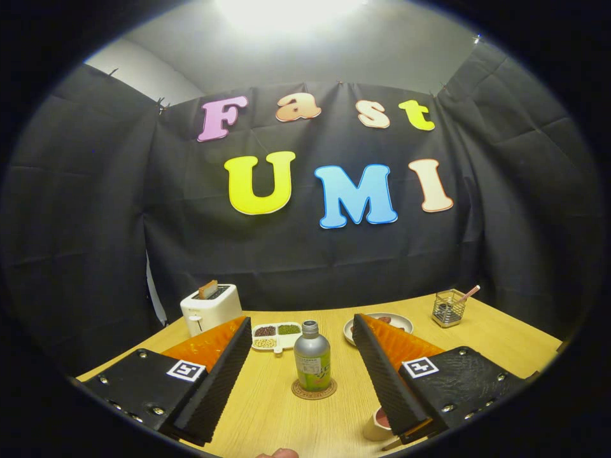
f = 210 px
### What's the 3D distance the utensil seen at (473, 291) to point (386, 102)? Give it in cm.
109.8 centimetres

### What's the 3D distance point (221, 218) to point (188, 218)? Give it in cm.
16.3 centimetres

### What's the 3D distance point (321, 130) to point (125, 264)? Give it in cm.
112.3 centimetres

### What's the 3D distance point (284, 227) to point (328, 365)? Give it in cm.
63.0 centimetres

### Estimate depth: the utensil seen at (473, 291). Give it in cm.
Roughly 38.9 centimetres.

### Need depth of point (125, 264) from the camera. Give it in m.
Looks like 0.628 metres.

